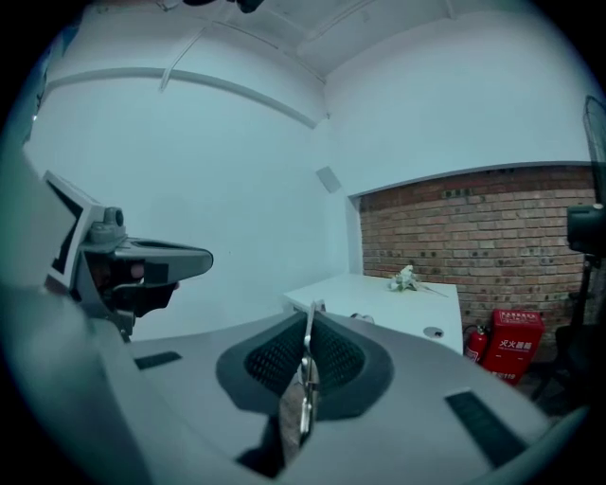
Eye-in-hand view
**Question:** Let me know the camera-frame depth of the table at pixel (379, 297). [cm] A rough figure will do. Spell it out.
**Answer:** sixty-five centimetres

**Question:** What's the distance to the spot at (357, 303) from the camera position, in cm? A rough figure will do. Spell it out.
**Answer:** sixty-three centimetres

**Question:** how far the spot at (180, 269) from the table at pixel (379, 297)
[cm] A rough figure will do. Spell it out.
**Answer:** seventy-seven centimetres

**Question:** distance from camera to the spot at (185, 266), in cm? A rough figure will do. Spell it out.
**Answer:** twelve centimetres

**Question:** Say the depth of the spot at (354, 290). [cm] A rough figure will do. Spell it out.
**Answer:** eighty centimetres

